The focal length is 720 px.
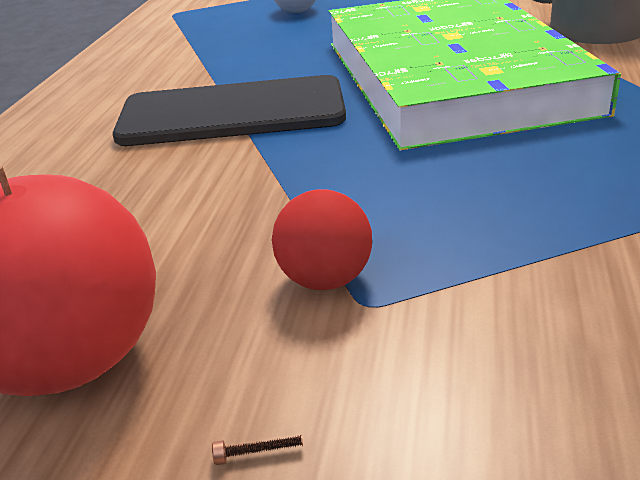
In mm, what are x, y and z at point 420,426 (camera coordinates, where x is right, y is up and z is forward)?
(34, -64, 247)

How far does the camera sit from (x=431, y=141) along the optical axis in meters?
0.42

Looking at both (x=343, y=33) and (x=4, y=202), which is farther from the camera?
(x=343, y=33)

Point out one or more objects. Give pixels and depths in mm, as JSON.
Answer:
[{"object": "ball", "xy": [322, 239], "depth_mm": 286}, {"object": "book", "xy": [467, 70], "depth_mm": 437}]

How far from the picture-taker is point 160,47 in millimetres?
605

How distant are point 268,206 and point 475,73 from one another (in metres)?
0.16

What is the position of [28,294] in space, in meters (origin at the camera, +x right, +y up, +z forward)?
(-0.092, -0.017, 0.229)

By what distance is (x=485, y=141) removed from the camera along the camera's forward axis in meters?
0.42

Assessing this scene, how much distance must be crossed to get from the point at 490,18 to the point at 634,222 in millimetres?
233

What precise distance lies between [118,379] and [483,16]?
0.38 metres

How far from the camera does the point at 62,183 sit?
0.26 metres

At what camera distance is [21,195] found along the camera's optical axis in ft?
0.81

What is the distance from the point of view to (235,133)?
1.465 feet

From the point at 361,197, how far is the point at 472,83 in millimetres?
106

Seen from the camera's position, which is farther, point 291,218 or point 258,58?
point 258,58

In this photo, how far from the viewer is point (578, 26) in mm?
535

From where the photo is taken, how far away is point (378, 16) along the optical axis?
53.8 centimetres

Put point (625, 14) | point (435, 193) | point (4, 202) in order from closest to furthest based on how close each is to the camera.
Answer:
point (4, 202)
point (435, 193)
point (625, 14)
